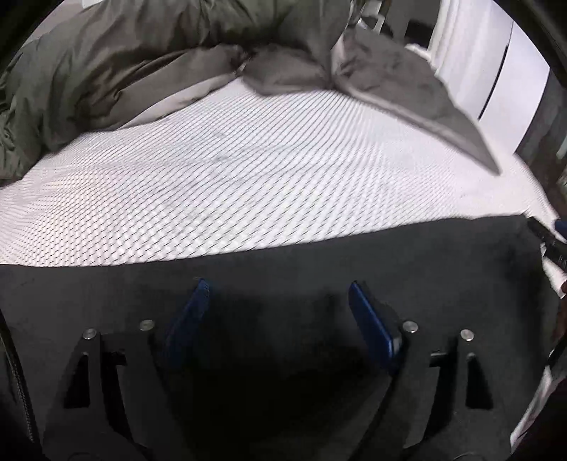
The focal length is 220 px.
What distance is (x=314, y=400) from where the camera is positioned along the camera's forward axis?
0.100 metres

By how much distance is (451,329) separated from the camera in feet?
0.404

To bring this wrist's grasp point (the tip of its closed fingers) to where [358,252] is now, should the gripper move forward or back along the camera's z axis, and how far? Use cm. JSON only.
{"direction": "forward", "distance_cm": 4.2}

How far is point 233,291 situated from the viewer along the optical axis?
0.466 ft

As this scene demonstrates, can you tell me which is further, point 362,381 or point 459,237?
point 459,237

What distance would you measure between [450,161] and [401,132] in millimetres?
114

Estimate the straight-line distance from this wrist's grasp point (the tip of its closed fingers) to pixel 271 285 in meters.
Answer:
0.019

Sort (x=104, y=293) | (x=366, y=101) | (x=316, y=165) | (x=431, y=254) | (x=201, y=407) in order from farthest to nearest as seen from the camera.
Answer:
1. (x=366, y=101)
2. (x=316, y=165)
3. (x=431, y=254)
4. (x=104, y=293)
5. (x=201, y=407)

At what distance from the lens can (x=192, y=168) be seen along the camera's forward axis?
0.222 metres

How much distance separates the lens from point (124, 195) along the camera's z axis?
190 mm

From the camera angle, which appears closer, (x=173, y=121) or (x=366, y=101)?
(x=173, y=121)

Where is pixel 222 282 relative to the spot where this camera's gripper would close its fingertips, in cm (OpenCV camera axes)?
(-3.8, 0.4, 1.6)

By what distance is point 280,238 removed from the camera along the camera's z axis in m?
0.181

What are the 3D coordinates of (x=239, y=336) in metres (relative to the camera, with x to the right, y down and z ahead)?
(-0.024, 0.068, 0.123)

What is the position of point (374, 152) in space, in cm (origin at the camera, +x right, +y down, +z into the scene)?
(13.9, -10.9, 28.0)

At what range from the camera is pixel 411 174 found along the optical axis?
25.8 centimetres

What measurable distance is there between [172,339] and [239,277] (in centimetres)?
8.7

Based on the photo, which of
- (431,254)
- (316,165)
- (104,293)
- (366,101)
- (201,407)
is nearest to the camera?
(201,407)

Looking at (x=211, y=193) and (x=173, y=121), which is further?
(x=173, y=121)

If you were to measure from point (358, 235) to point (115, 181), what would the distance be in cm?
27.1

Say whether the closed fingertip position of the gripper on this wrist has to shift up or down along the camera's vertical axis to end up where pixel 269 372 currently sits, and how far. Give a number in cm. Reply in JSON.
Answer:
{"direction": "down", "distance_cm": 5.2}

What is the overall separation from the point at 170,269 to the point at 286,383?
4.47 inches

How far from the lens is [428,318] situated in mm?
133

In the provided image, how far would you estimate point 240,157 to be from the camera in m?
0.240

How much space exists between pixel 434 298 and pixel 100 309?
273 millimetres

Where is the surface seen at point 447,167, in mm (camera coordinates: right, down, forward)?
(296, -104, 284)

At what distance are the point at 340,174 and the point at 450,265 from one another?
0.160 metres
